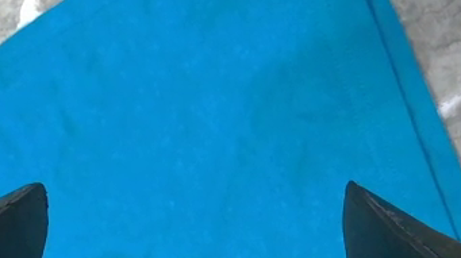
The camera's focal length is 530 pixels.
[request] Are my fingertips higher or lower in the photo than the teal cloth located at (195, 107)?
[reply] The fingertips are lower in the photo.
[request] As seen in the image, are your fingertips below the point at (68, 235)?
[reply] No.
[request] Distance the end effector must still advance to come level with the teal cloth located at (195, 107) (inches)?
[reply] 3.4 inches ahead.
